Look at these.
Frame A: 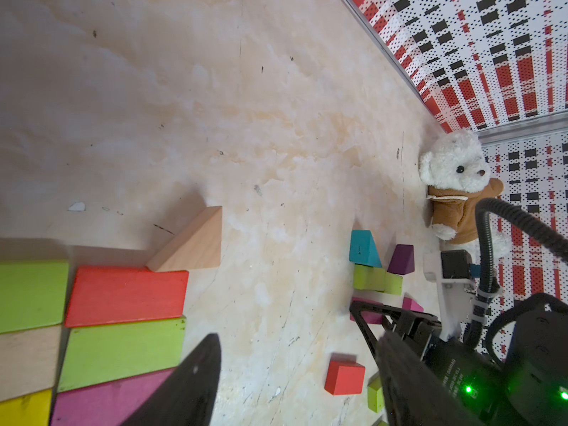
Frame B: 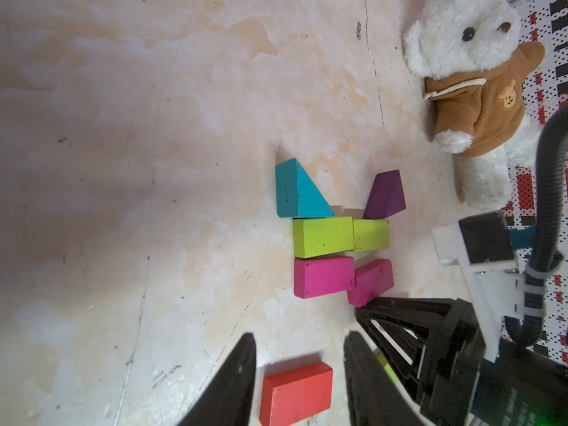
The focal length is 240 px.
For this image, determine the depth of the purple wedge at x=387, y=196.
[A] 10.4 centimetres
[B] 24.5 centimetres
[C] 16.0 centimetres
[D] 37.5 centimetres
[B] 24.5 centimetres
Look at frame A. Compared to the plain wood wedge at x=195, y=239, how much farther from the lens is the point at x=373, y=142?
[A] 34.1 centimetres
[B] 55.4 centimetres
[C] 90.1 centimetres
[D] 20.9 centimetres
[D] 20.9 centimetres
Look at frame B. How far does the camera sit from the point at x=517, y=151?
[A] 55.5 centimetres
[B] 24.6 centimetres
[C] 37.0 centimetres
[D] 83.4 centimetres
[C] 37.0 centimetres
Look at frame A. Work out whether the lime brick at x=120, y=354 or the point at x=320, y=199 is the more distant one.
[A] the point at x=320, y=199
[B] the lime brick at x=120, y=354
[A] the point at x=320, y=199
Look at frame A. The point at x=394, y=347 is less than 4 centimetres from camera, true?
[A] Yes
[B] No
[B] No
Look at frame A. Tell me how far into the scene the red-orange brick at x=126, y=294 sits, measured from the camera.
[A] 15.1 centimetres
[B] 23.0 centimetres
[A] 15.1 centimetres
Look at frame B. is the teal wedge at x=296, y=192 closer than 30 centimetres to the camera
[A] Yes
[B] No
[A] Yes
